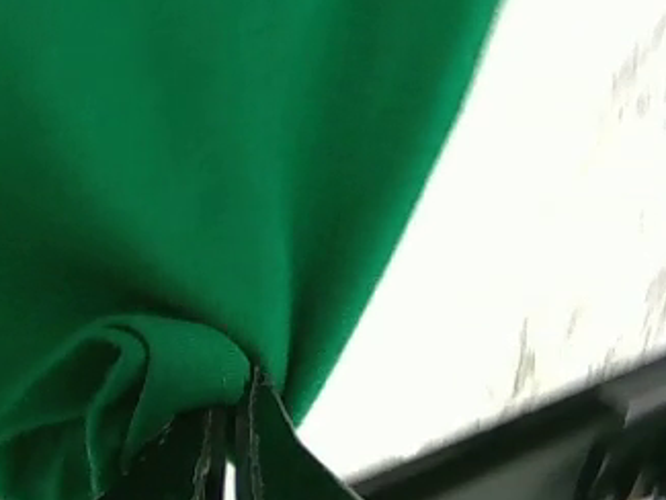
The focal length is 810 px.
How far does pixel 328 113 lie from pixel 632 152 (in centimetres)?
17.4

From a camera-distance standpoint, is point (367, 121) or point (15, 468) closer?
point (15, 468)

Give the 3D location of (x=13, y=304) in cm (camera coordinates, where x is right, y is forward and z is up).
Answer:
(-6.1, 14.6, -1.0)

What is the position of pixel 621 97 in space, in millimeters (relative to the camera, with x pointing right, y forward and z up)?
(99, 292, 52)

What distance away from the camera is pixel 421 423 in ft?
1.00

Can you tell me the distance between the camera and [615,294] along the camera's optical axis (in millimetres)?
369

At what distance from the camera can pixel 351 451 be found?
28.1 centimetres

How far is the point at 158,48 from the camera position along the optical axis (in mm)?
154

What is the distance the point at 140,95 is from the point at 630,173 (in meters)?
0.23

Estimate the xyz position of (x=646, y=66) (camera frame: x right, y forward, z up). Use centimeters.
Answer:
(10.7, 29.3, 6.3)

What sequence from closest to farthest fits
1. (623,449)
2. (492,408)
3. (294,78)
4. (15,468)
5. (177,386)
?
(177,386) → (15,468) → (294,78) → (492,408) → (623,449)

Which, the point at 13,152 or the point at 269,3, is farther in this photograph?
the point at 269,3

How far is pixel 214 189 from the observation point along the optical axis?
6.83 inches

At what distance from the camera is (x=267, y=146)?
0.586 ft

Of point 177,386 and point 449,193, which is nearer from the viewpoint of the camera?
point 177,386

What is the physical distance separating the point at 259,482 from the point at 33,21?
0.09 meters

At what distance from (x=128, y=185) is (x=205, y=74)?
0.03 metres

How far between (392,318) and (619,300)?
0.16 metres

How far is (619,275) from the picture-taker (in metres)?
0.36

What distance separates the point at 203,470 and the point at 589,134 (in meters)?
0.23

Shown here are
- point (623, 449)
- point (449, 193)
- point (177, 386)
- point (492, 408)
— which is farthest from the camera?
point (623, 449)

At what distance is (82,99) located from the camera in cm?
14.4

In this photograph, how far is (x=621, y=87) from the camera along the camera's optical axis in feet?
0.95
